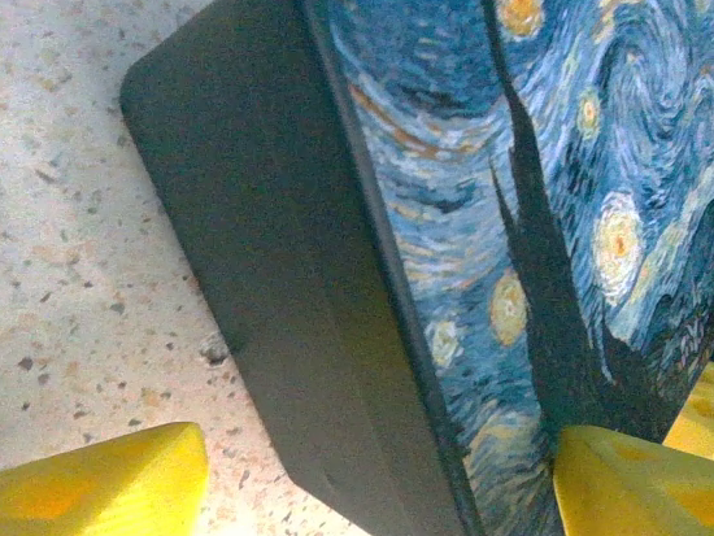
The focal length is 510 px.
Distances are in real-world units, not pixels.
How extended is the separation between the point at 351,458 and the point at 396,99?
7.0 centimetres

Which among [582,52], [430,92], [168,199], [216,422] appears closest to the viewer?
[430,92]

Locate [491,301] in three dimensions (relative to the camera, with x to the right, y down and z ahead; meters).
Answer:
(0.020, 0.005, 0.075)

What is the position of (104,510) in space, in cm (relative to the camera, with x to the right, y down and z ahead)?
(-3.2, 3.0, 6.4)

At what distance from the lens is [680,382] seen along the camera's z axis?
0.13m

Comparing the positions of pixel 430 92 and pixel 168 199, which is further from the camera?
pixel 168 199

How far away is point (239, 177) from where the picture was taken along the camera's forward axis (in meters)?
0.08

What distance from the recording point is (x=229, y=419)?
13.2 centimetres

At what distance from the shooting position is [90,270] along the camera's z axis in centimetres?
10.9

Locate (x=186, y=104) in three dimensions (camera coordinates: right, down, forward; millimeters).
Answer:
(-28, -27, 85)

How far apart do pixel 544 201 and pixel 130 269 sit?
88mm

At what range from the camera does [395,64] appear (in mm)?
61

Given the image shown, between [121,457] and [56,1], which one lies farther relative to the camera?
[56,1]

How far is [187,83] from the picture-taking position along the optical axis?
8.1 cm

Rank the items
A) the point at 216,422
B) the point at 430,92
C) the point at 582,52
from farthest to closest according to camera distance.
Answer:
the point at 216,422
the point at 582,52
the point at 430,92

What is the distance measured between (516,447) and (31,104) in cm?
11.1

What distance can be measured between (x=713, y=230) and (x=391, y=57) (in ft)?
0.41

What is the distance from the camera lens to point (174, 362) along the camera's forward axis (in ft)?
0.40

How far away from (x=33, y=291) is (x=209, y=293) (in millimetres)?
35

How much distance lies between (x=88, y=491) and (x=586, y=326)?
0.09 meters

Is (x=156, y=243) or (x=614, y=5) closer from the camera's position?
(x=614, y=5)

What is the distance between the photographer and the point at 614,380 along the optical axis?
104mm

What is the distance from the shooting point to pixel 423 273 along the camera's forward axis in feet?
0.22
